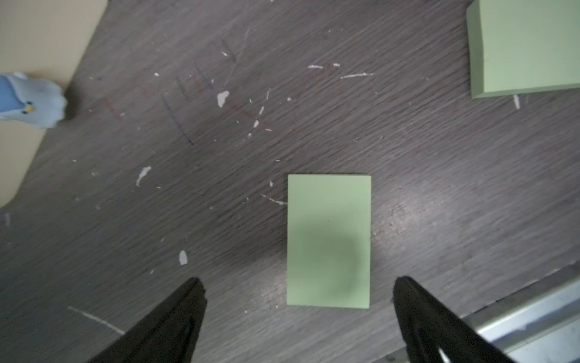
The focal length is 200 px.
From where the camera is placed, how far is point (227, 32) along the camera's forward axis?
135 mm

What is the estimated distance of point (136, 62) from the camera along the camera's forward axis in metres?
0.141

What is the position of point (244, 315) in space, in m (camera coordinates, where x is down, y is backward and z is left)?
(0.086, -0.143, 0.031)

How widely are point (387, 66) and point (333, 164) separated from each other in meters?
0.068

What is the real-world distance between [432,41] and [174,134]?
179 millimetres

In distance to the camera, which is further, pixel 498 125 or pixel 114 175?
pixel 114 175

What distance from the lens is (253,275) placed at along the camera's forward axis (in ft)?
0.464

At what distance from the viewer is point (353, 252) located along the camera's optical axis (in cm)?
12.9

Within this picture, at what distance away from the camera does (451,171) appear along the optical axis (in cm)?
12.7

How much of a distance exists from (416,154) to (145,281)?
0.661 ft

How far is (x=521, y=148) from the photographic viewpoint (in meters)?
0.122

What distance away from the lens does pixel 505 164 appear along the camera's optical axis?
124 millimetres

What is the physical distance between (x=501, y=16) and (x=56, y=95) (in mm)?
280

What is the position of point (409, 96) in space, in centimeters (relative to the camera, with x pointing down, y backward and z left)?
(-5.1, -12.7, -7.7)

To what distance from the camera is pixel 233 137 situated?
0.138m

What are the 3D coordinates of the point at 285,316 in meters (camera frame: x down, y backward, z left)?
(0.085, -0.141, 0.003)

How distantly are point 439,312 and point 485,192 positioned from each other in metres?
0.097

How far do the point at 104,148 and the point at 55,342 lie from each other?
13.6cm

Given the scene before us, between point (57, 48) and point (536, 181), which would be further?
point (57, 48)

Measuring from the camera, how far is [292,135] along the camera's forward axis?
13.4cm
